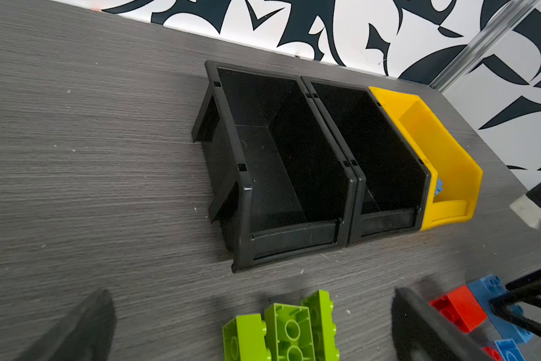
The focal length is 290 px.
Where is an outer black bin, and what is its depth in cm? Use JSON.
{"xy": [283, 178], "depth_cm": 34.2}
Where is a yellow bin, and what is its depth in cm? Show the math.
Location: (451, 166)
Opposite edges: (413, 94), (459, 222)
Size in pixels = √((459 − 413)² + (222 − 94)²) = 136 px
Physical size ≈ 18.4 cm
Depth = focal length × physical size ÷ size in pixels = 290 × 18.4 ÷ 136 = 39.2 cm
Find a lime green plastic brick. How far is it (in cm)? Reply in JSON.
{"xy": [288, 339], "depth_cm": 21.1}
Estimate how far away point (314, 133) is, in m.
0.30
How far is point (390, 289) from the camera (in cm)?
30.7
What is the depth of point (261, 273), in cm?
26.1
